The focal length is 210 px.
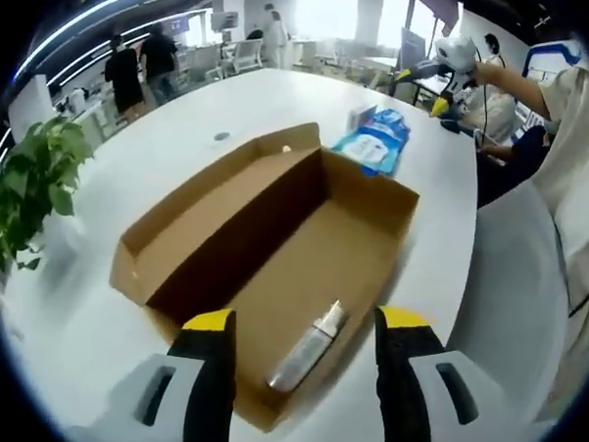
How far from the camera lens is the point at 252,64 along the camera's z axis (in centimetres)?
247.4

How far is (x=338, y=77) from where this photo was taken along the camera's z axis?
10.915 ft

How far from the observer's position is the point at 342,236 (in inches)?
11.37

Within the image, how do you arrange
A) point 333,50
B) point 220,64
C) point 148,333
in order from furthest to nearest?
point 333,50, point 220,64, point 148,333

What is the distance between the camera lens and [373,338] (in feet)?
0.67

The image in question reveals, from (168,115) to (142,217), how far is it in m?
0.59

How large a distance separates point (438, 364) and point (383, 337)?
32 millimetres

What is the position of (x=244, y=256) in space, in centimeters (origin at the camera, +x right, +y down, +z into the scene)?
(-6.1, 4.3, 24.7)

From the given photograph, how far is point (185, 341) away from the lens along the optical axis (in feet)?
0.23

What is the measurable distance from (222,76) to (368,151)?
315.7 centimetres

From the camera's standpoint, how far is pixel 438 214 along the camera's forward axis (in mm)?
318

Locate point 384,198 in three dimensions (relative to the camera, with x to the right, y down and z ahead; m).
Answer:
(0.121, -0.030, 0.260)

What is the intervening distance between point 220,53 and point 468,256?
3792 millimetres

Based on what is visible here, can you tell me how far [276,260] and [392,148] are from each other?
1.064 feet

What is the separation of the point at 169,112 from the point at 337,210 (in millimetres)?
769

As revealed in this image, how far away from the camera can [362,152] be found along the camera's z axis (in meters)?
0.36

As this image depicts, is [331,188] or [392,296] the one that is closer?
[392,296]

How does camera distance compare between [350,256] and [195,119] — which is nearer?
[350,256]

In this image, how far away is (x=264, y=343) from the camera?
20.3 cm

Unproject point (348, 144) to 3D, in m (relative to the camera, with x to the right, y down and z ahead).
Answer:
(0.103, -0.149, 0.373)

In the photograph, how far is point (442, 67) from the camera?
24.8cm

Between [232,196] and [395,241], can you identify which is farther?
[395,241]

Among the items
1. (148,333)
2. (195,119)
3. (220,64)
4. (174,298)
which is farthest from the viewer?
(220,64)
